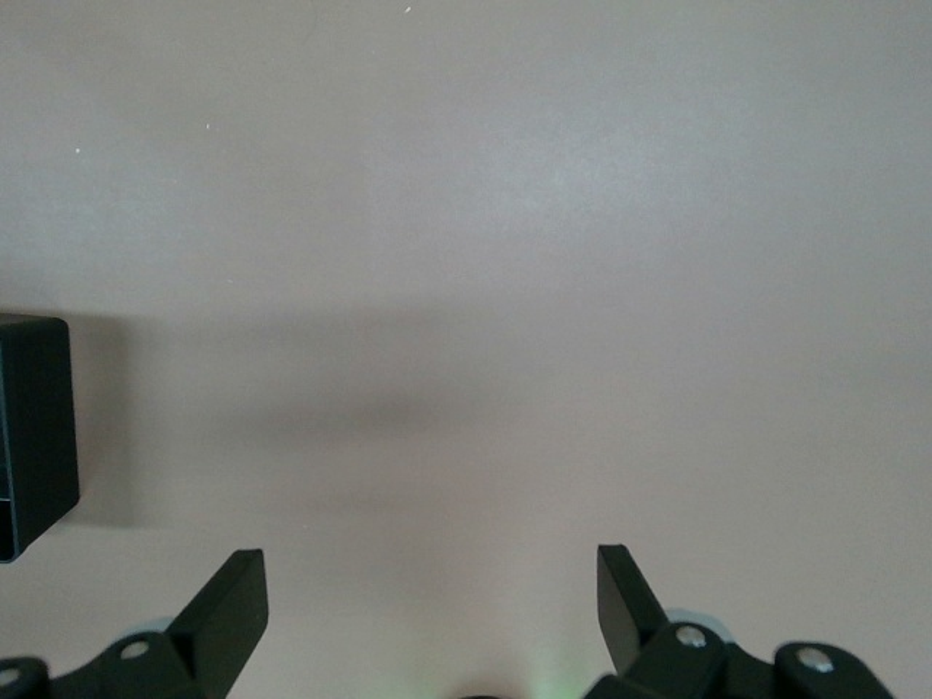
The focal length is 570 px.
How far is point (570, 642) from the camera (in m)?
0.68
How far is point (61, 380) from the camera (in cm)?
60.6
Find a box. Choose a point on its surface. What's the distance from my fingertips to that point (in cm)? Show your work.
Where the fingertips would meet: pixel (432, 556), depth: about 16.4 cm
Box: pixel (28, 437), depth: about 55.8 cm
Forward = object depth - fingertip depth = 55.8 - 16.4 = 39.4 cm
Right of the fingertips: about -43.0 cm
Down from the fingertips: about 2.6 cm
Straight-line distance = sqrt(forward^2 + right^2 + down^2) = sqrt(39.4^2 + (-43.0)^2 + 2.6^2) = 58.4 cm
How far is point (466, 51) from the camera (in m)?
0.55
